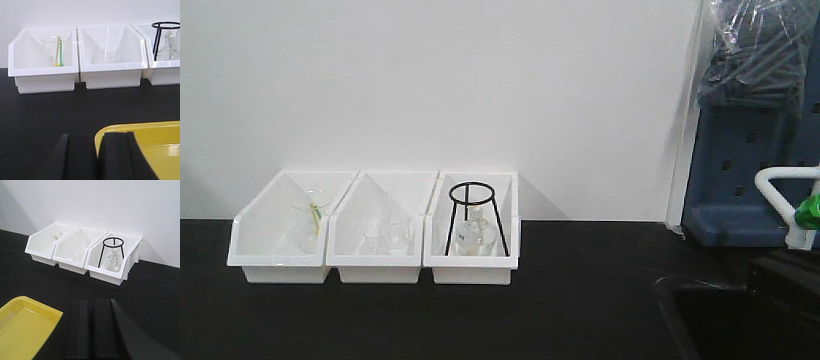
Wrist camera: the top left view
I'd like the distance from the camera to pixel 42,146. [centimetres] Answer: approx. 45.3 centimetres
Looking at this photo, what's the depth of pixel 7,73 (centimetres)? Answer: approx. 78.7 centimetres
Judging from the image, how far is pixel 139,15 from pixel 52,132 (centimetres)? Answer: approx. 48.0 centimetres
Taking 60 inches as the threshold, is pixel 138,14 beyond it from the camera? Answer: nope
